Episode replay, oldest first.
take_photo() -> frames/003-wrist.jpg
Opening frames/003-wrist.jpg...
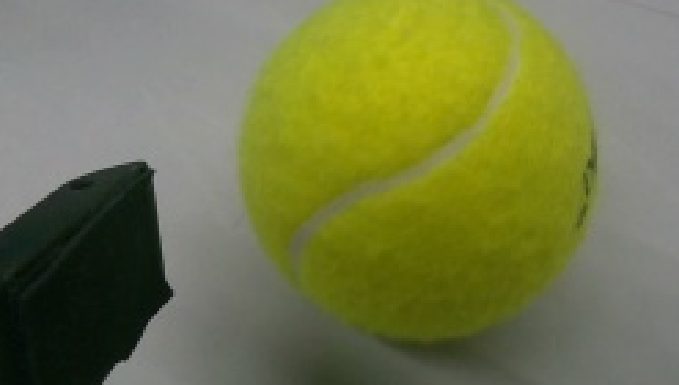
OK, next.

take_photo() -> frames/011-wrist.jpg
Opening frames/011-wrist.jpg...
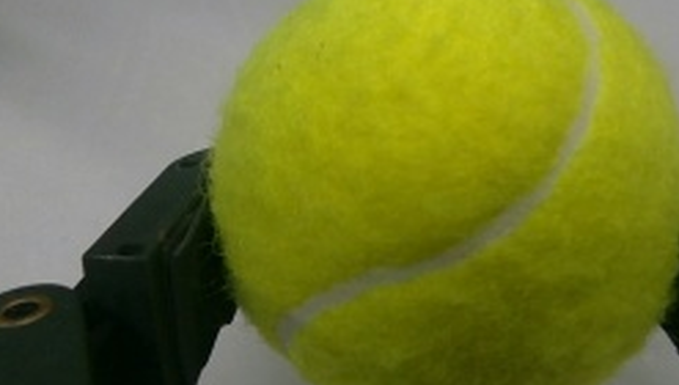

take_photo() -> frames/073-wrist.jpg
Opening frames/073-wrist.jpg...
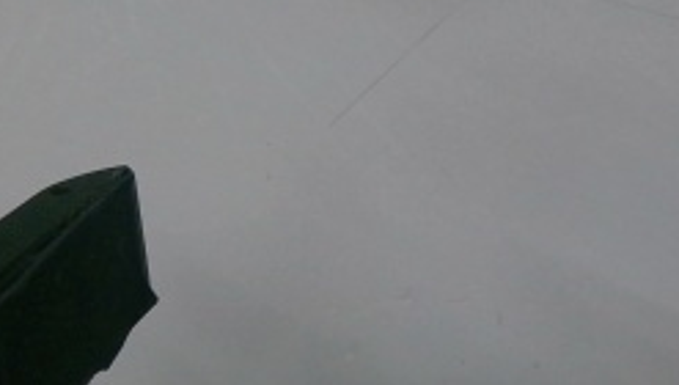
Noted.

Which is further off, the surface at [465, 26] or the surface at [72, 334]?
The surface at [465, 26].
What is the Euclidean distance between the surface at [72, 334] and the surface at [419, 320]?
0.087 m.
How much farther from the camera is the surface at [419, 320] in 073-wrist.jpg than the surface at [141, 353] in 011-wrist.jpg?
0.073 m.
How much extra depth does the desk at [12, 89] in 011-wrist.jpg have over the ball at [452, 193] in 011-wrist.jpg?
0.165 m.
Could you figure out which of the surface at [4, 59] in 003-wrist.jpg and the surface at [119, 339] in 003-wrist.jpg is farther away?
The surface at [4, 59] in 003-wrist.jpg.
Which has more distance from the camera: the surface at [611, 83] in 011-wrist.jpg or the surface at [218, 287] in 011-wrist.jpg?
The surface at [218, 287] in 011-wrist.jpg.
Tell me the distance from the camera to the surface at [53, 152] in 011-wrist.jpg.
0.191 m.
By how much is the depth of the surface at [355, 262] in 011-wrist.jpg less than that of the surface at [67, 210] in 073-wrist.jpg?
0.024 m.
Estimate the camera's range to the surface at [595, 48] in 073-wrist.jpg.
0.223 m.
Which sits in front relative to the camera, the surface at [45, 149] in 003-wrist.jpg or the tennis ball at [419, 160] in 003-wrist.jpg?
The tennis ball at [419, 160] in 003-wrist.jpg.
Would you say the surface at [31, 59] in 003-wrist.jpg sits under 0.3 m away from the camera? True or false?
True.
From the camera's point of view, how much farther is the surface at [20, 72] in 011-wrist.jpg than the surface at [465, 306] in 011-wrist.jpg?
0.169 m.
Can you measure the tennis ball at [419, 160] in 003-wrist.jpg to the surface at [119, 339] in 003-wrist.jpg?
0.047 m.
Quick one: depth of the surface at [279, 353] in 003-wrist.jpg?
0.128 m.
